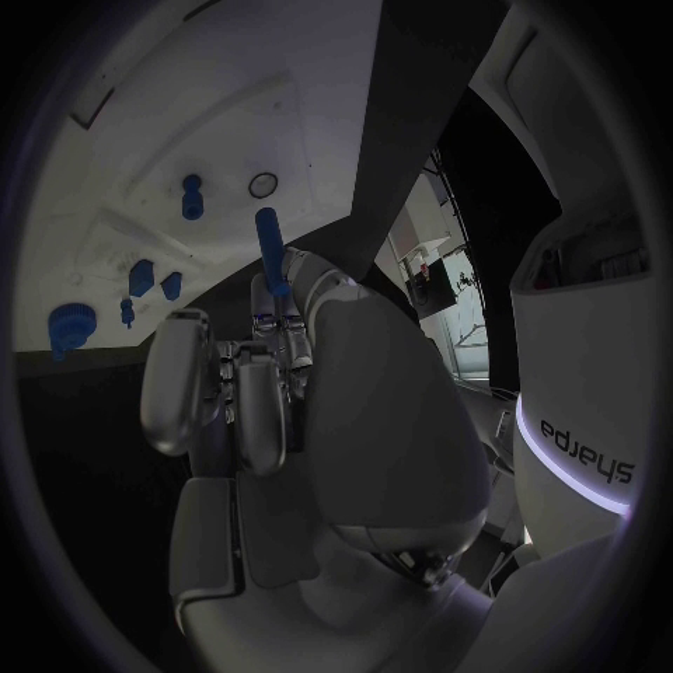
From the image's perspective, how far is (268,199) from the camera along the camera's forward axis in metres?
0.13

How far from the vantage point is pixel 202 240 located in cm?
13.3

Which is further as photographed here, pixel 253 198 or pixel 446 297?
pixel 446 297

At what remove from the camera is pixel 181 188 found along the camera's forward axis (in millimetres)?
81

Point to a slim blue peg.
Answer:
(269,251)

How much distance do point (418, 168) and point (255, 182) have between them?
187 millimetres

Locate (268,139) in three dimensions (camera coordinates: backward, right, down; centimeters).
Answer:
(-8.5, -3.7, -9.4)

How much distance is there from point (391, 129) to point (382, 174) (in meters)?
0.06

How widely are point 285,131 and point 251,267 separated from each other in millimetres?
169

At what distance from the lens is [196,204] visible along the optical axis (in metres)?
0.08

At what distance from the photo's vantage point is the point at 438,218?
1.39 m

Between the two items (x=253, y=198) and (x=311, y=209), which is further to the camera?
(x=311, y=209)

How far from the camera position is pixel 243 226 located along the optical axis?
14.8 centimetres

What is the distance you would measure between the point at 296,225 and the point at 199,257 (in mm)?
105

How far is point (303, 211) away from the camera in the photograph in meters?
0.17

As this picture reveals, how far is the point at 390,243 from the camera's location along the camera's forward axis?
5.004ft

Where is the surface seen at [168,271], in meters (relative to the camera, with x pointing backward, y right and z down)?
(-0.134, -0.152, -0.049)

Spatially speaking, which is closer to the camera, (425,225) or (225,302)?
(225,302)
